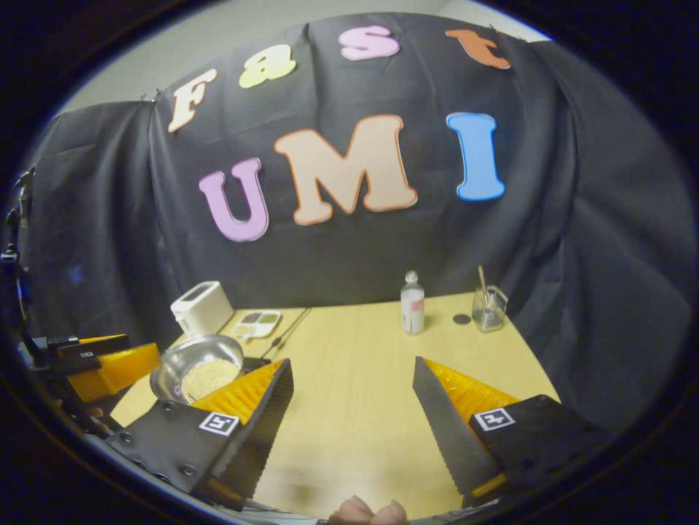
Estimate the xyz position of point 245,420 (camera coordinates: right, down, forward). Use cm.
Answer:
(-4.4, 7.5, 6.9)

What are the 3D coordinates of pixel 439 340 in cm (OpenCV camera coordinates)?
(23.4, 22.7, 54.3)

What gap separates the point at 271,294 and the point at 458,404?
0.816 meters

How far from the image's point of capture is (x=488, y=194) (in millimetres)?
549

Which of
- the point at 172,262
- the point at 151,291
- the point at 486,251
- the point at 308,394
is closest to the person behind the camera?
the point at 308,394

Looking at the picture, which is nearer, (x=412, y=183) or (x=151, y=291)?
(x=412, y=183)

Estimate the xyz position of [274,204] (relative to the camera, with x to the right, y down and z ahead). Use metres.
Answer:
(-0.230, -0.201, 0.666)

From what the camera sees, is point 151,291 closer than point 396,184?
No

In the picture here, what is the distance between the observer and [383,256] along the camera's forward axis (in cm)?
69.1

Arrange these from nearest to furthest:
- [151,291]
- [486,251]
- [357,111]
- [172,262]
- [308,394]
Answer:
[308,394] → [357,111] → [486,251] → [151,291] → [172,262]

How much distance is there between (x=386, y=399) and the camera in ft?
1.313

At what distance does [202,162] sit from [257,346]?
723mm

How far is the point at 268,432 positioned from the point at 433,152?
0.673 meters

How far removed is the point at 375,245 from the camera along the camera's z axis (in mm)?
679

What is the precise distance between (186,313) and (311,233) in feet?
1.636

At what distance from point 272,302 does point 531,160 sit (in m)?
1.047

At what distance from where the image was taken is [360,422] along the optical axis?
1.152 ft

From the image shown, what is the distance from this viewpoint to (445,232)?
0.628 m

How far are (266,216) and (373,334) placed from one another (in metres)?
0.513

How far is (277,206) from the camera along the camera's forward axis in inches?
26.32

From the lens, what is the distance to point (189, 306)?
0.600 metres

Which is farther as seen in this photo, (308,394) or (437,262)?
(437,262)

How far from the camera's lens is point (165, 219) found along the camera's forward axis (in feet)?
2.395
